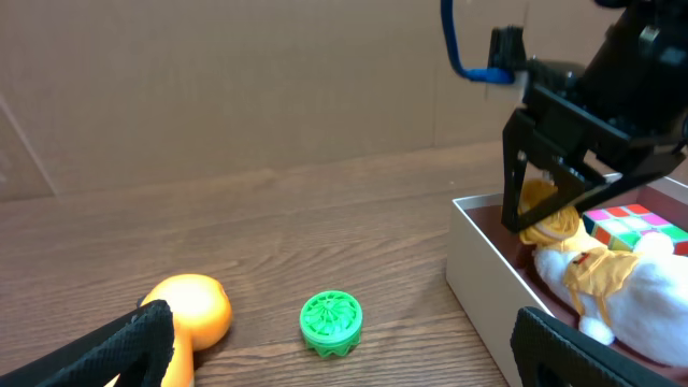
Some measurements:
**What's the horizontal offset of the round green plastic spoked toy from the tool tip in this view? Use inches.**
0.4 left

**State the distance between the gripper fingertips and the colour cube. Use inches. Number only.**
12.4

